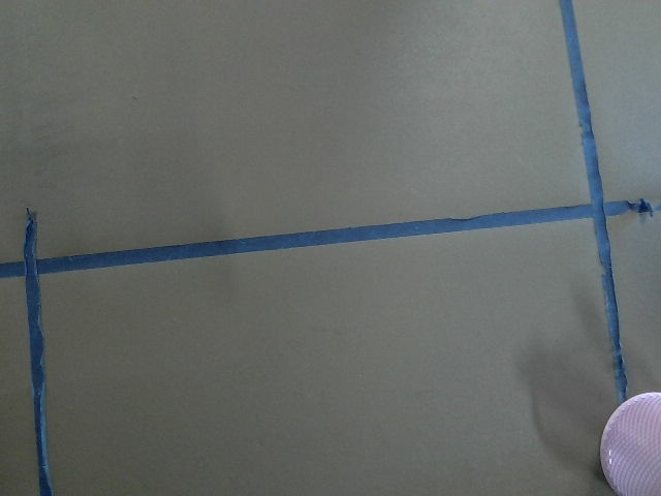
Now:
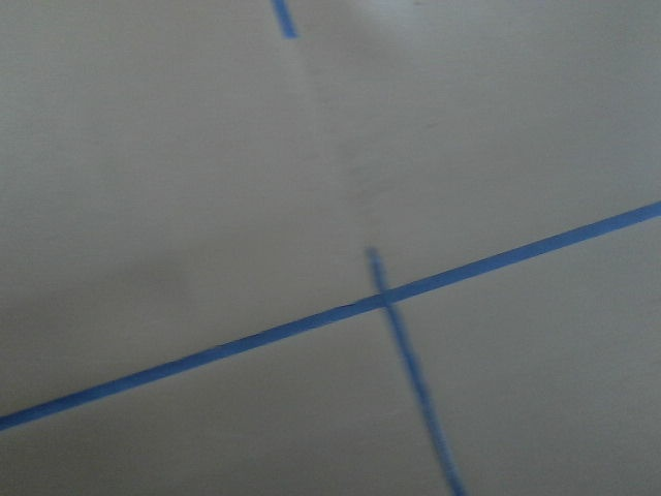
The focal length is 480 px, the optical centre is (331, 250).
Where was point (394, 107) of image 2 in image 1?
[96, 73]
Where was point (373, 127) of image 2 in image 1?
[70, 88]
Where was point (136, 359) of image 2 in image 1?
out of view
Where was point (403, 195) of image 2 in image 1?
[82, 165]
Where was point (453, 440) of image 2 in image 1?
[69, 434]
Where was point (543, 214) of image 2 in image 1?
[224, 216]
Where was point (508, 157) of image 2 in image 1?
[202, 150]
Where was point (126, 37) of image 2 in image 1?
out of view
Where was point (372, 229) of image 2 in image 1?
[40, 193]
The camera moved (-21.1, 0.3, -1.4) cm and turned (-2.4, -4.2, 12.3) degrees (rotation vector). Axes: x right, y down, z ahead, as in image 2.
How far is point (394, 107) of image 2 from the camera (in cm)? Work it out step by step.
Same point in image 1: (96, 73)
Lens distortion: small
With the camera's turn undone = (96, 73) rotated by (2.4, 4.2, -12.3) degrees = (102, 106)
Shift in x = 102 - 394 = -292 px
Pixels from centre = 102 - 331 = -229 px
Depth = (focal length * move right - pixels from centre * move ahead) / shift = (480 * (-21.1) - (-229) * (-1.4)) / (-292) = (-10128 - 320.6) / (-292) = -10448.6 / (-292) = 35.8 cm
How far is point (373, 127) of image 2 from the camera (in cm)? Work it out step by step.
Same point in image 1: (70, 88)
Lens distortion: small
With the camera's turn undone = (70, 88) rotated by (2.4, 4.2, -12.3) degrees = (81, 127)
Shift in x = 81 - 373 = -292 px
Pixels from centre = 81 - 331 = -250 px
Depth = (focal length * move right - pixels from centre * move ahead) / shift = (480 * (-21.1) - (-250) * (-1.4)) / (-292) = (-10128 - 350) / (-292) = -10478 / (-292) = 35.9 cm
